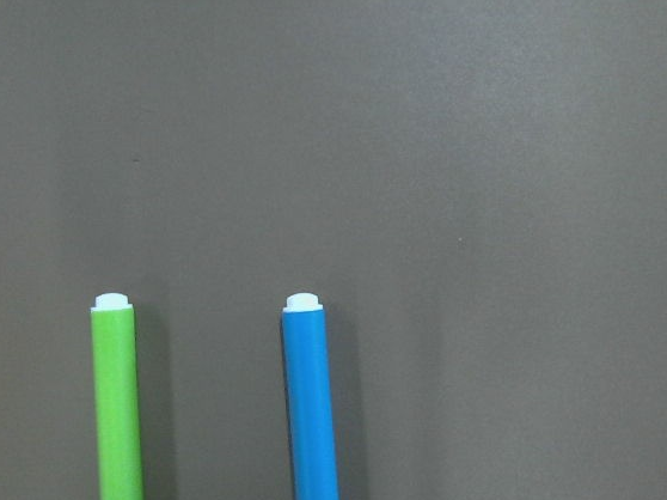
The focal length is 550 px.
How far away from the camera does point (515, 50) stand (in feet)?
0.730

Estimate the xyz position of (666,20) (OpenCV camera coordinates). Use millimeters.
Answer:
(135, -93, 220)

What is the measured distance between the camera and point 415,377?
217mm

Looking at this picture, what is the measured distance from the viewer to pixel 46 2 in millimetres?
236

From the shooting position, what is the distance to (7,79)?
23.5cm

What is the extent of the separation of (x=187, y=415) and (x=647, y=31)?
0.789 ft

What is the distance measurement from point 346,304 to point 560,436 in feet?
0.313

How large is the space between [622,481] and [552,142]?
13.2 cm

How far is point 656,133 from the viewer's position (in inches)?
8.55

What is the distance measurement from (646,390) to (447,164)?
0.115 meters

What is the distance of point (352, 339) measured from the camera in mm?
219

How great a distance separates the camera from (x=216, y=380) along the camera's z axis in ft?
0.725

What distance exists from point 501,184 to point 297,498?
14.4cm

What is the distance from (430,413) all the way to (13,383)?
0.554 ft

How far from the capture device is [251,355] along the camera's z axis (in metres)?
0.221

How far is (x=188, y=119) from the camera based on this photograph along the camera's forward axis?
0.229 meters

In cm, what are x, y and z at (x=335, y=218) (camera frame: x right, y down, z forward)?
(0.1, -1.3, 22.3)

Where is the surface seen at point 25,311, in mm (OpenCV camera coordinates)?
(-127, 25, 227)
